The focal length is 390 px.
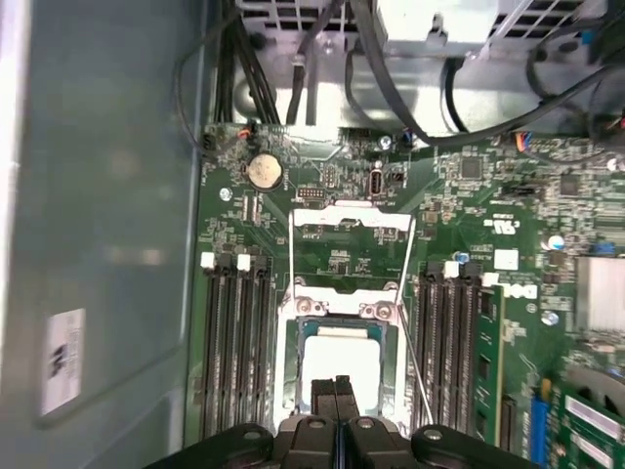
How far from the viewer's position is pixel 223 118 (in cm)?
25.1

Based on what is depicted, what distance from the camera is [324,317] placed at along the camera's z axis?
0.226m

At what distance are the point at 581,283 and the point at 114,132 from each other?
25.0cm

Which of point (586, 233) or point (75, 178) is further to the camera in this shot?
point (586, 233)

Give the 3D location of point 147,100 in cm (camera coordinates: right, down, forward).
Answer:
(-7.2, -6.1, 17.0)

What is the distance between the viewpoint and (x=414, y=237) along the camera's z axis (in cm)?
22.9

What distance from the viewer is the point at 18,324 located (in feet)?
0.337

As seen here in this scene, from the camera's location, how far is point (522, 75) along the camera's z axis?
0.246 metres

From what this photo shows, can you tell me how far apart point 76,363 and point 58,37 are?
10.2 cm

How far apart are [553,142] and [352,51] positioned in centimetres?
13.6

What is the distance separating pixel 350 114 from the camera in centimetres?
24.8

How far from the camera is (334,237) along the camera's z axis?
9.11 inches

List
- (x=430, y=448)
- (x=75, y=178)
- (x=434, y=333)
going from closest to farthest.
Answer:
(x=430, y=448), (x=75, y=178), (x=434, y=333)

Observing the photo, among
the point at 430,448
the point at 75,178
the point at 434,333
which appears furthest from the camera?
the point at 434,333

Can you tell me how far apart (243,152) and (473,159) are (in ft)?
0.453

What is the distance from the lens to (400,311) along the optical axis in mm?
221

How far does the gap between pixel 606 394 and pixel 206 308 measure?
20.5 cm

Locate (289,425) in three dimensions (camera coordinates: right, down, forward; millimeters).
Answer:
(-6, 52, 108)

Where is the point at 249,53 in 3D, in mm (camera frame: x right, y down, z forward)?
(-39, -117, 244)

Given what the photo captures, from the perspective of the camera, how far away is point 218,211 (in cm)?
23.5

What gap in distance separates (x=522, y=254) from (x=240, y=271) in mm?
165

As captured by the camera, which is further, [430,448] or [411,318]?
[411,318]
